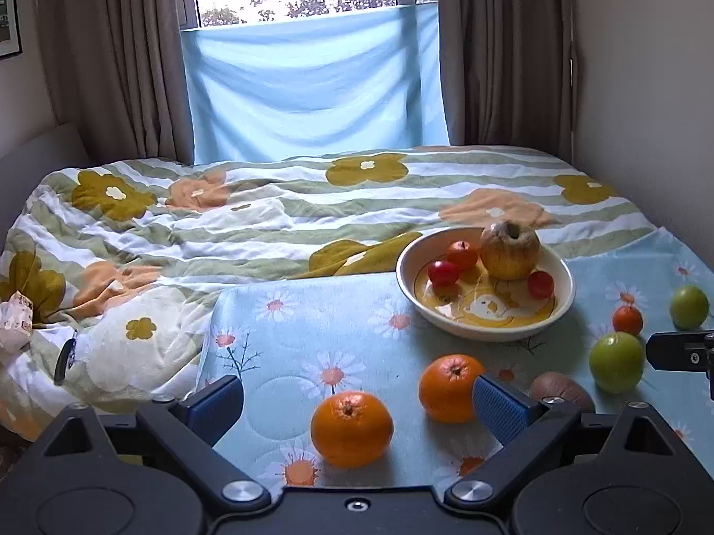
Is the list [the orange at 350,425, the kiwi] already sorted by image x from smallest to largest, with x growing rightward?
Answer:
yes
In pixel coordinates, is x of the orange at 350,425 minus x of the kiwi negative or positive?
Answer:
negative
